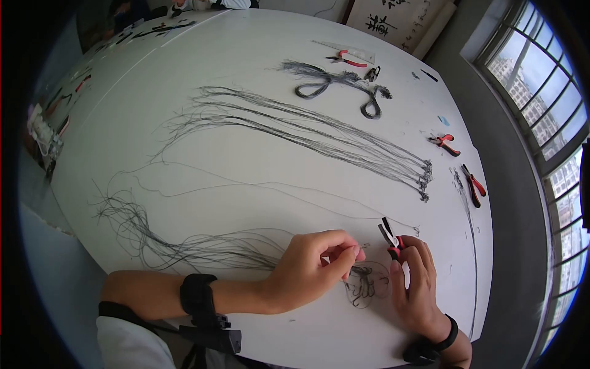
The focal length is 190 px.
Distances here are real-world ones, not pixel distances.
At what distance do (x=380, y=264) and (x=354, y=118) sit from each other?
0.264 m

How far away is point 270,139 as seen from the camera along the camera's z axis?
28.6 cm

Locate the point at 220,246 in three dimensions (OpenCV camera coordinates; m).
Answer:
(-0.109, 0.075, 0.210)

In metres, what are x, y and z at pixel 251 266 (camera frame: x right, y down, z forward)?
(-0.068, 0.098, 0.210)

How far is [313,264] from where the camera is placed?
16.2 centimetres

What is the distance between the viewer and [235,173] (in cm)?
24.9

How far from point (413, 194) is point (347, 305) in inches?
8.60

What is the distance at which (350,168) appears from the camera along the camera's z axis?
0.293 meters

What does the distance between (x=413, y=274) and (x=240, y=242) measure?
217 mm

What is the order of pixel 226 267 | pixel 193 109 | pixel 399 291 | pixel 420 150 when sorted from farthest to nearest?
1. pixel 420 150
2. pixel 193 109
3. pixel 226 267
4. pixel 399 291

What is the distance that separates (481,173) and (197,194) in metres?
0.717

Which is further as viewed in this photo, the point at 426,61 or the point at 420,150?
the point at 426,61

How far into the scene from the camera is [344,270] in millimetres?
165

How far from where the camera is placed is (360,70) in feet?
1.469

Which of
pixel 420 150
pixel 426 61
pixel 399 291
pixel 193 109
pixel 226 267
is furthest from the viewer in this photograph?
pixel 426 61

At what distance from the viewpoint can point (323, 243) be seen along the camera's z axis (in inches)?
6.85

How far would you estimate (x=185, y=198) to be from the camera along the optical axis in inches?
8.64

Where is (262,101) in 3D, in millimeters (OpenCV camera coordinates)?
(-83, -156, 317)

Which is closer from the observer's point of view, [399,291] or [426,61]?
[399,291]

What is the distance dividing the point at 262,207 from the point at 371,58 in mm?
632

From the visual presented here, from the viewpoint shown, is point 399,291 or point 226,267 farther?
point 226,267

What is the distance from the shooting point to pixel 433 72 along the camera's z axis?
69.1cm

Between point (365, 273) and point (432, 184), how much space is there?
0.763 ft
